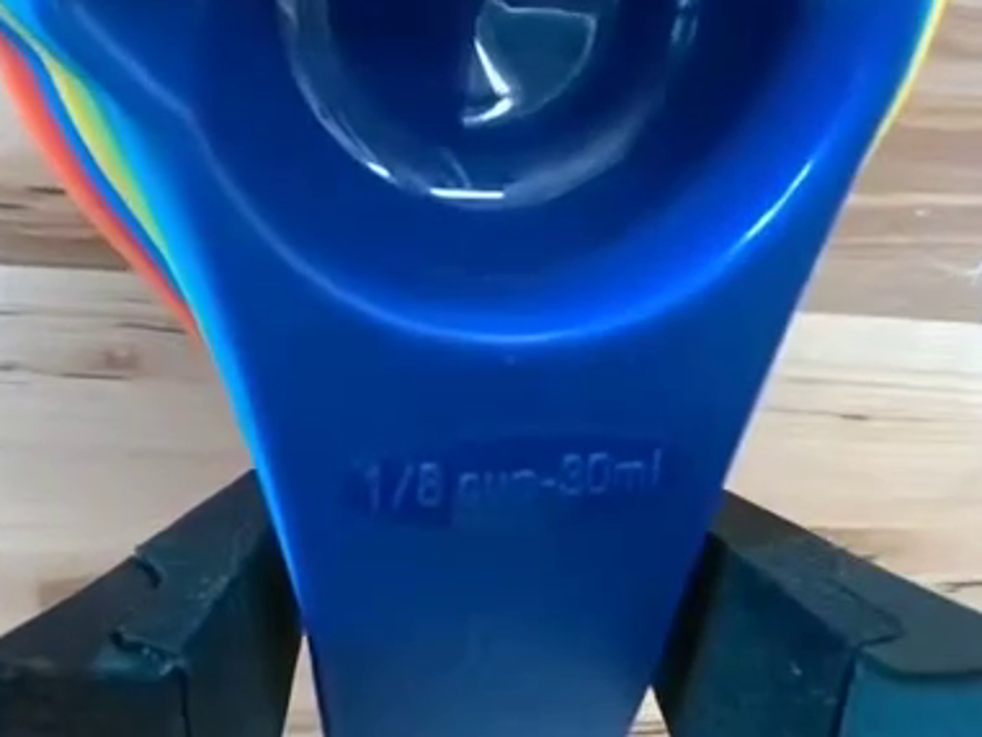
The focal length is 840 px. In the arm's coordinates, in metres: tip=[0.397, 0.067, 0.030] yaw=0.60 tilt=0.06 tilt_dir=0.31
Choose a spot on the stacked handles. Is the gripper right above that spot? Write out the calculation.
Stacked handles: pixel (501, 568)
Spot straight below the gripper: (470, 478)
Gap right in the picture ≈ -0.002 m
Gap up in the picture ≈ 0.011 m (as if seen from straight overhead; perspective puts the point's pixel below the landing spot)
Picture right, in the arm's axes = (cos(yaw), sin(yaw)) = (cos(0.60), sin(0.60)) = (0.825, 0.565)
Picture up, in the arm's axes = (-sin(yaw), cos(yaw)) = (-0.565, 0.825)
Move = gap right × picture right + gap up × picture up = -0.002 × (0.825, 0.565) + 0.011 × (-0.565, 0.825) = (-0.008, 0.008) m
New position = tip + move = (0.397, 0.067) + (-0.008, 0.008) = (0.389, 0.075) m
Length of the move = √((-0.008)² + 0.008²) = 0.011 m
Lined up (within 0.02 m)? 0.011 < 0.02, so yes
